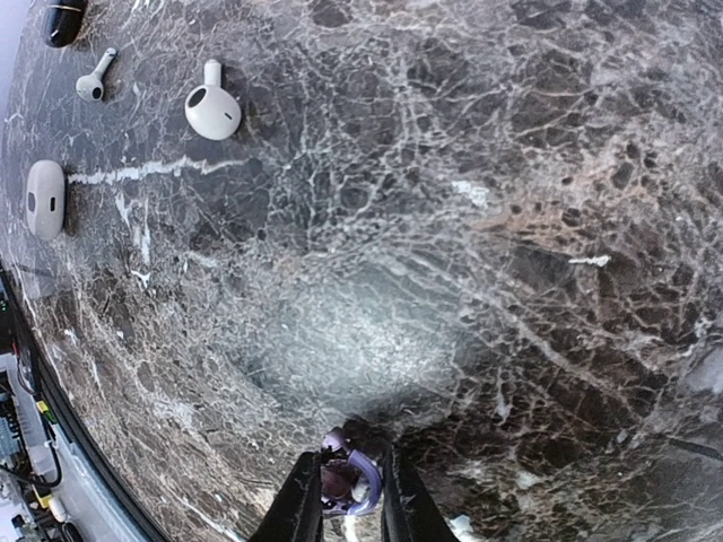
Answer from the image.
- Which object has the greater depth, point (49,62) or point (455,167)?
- point (49,62)
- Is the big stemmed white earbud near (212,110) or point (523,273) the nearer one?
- point (523,273)
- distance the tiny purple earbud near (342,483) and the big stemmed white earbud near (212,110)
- approx. 4.5 inches
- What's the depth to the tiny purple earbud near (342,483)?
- approx. 3.8 inches
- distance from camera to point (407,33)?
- approx. 3.2 inches
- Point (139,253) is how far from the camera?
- approx. 6.1 inches
